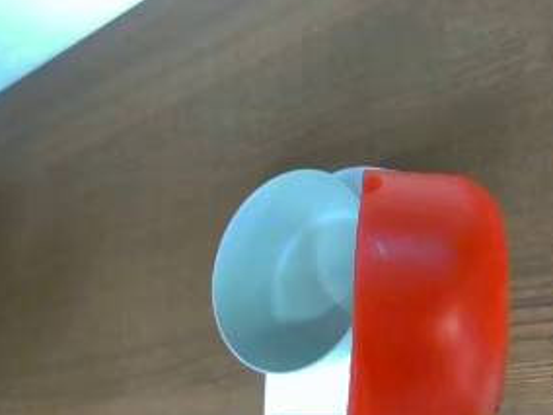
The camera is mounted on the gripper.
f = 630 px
Question: Can you tell how far the surface at (x=76, y=203) is from the camera? A rough figure will do.
Answer: Approximately 70 cm.

Question: the depth at the surface at (x=450, y=63)? A rough figure will do.
Answer: Approximately 43 cm.

Question: What depth would a depth sensor at the camera report for the surface at (x=515, y=203)? A rough figure will do.
Answer: Approximately 37 cm.

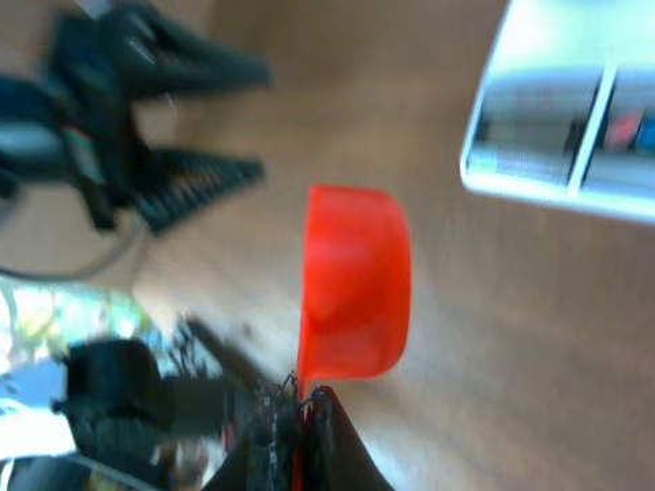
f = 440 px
Question: Can you tell how far the surface at (x=284, y=177) is from the camera? A rough figure will do.
Answer: Approximately 49 cm.

Question: the depth at the surface at (x=502, y=319)? A rough figure will do.
Answer: Approximately 26 cm.

Question: What depth would a depth sensor at the camera report for the surface at (x=347, y=128)? A rough figure will do.
Answer: Approximately 42 cm.

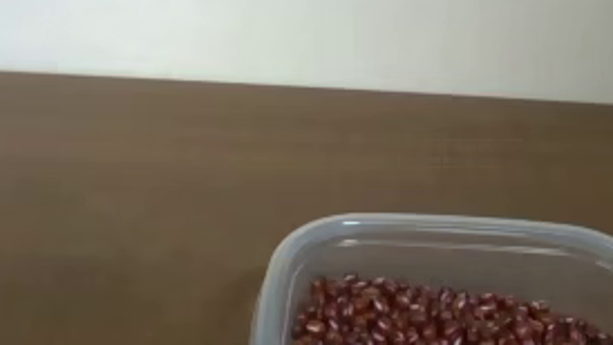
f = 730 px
Question: Can you tell how far the surface at (x=334, y=171) is from the camera? A rough figure will do.
Answer: Approximately 50 cm.

Question: the depth at the surface at (x=92, y=193)? A rough figure will do.
Answer: Approximately 47 cm.

Question: What depth would a depth sensor at the camera report for the surface at (x=495, y=162)? A rough figure will do.
Answer: Approximately 52 cm.

